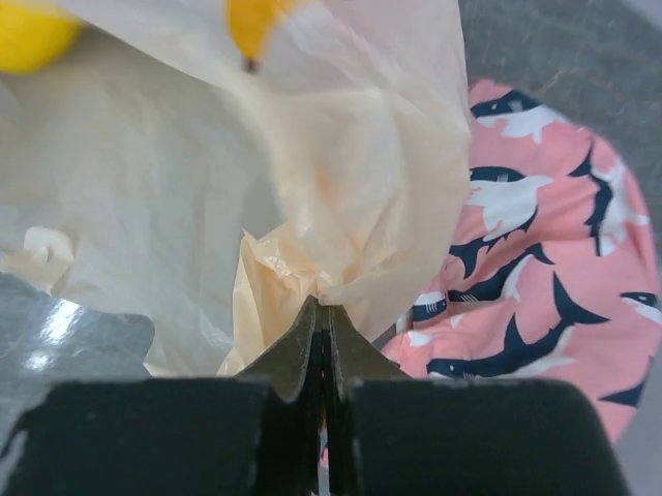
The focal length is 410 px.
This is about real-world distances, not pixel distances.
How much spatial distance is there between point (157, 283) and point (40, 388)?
0.448ft

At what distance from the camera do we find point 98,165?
1.145 ft

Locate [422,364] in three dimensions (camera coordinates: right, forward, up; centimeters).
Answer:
(8.4, 36.3, -10.4)

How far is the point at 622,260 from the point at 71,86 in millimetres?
500

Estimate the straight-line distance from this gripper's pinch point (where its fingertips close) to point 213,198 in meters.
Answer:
0.25

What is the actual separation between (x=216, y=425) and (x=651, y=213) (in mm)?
539

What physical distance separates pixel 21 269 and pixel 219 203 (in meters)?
0.18

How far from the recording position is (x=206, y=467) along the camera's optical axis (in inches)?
1.18

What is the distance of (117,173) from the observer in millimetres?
352

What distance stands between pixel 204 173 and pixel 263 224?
71 millimetres

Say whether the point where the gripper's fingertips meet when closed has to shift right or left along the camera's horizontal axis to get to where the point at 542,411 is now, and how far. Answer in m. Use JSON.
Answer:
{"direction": "right", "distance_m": 0.019}

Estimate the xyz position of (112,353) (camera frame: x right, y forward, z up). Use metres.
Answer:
(-0.194, 0.360, -0.094)

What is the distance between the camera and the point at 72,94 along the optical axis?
1.114 feet

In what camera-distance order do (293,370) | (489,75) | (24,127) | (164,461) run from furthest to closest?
(489,75) > (24,127) > (293,370) > (164,461)

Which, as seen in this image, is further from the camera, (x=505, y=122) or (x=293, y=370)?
(x=505, y=122)

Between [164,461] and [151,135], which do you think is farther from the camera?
[151,135]

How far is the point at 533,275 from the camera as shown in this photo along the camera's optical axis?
36.5 centimetres

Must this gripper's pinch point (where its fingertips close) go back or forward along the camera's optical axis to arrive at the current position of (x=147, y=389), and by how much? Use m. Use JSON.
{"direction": "back", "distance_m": 0.115}

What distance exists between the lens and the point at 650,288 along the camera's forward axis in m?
0.34

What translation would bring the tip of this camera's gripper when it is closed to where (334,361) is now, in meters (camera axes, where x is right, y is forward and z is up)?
(0.003, -0.062, -0.003)

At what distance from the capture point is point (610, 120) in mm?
424

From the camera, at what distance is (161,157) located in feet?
1.17

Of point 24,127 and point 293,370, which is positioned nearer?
point 293,370

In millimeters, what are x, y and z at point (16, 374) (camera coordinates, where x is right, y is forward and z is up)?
(-273, 349, -110)

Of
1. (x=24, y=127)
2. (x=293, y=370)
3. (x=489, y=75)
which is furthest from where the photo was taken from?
(x=489, y=75)

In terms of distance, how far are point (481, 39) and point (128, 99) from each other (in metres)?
0.34

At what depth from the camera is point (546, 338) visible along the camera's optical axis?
361 mm
